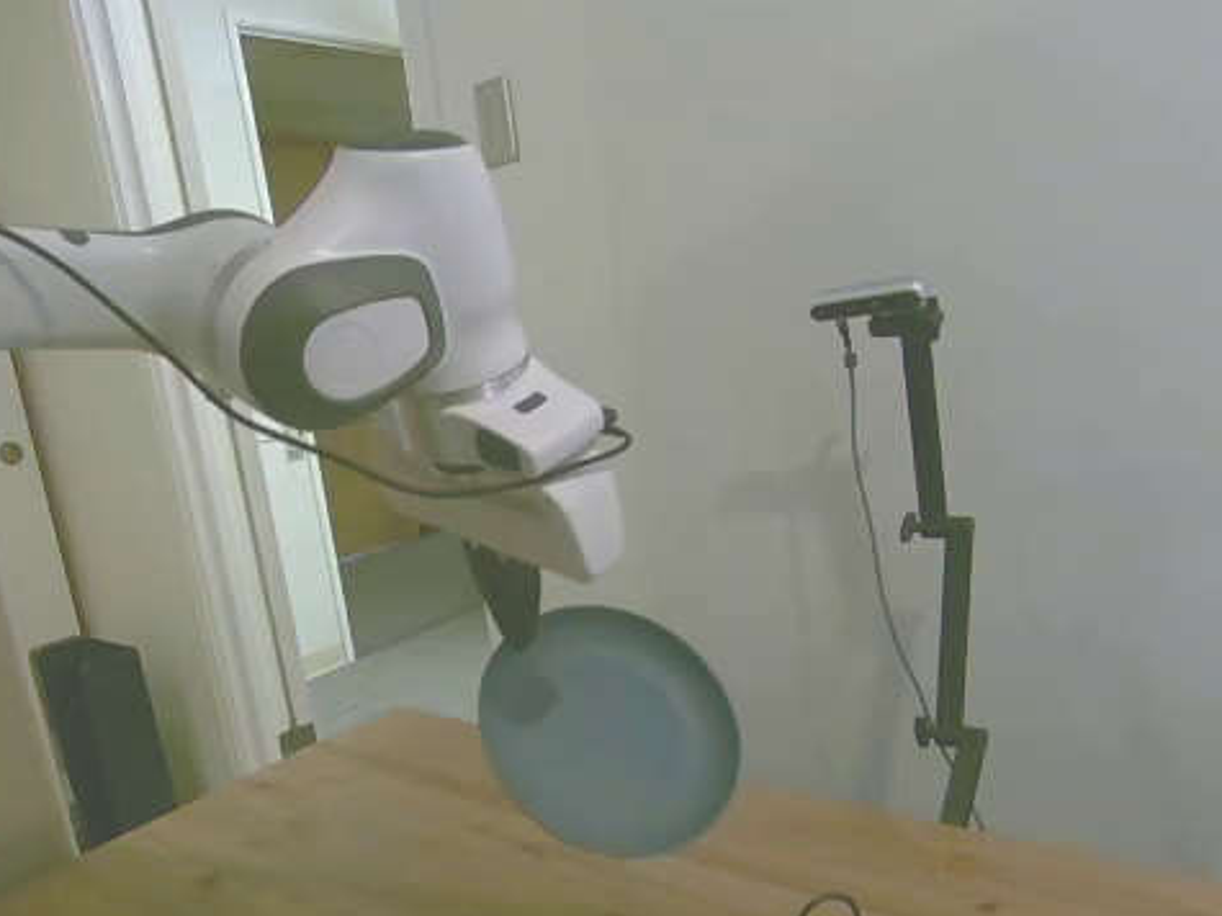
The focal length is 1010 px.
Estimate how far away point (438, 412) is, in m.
0.579
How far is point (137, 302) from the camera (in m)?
0.554
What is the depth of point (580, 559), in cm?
59.7
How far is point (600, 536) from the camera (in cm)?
59.6
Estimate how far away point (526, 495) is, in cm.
60.7
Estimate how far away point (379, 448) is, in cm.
68.9
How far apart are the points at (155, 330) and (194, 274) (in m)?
0.049
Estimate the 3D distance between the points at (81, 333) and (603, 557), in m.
0.312
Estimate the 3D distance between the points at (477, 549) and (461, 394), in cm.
14.3
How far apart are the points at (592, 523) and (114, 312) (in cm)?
28.7
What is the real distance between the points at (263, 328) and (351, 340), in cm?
4.2
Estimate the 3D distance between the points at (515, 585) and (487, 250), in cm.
22.6
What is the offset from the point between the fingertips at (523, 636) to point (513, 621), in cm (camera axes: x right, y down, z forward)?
-0.7, -1.2, -2.4
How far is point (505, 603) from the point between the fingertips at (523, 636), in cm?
4.1
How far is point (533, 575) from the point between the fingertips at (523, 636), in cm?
6.2
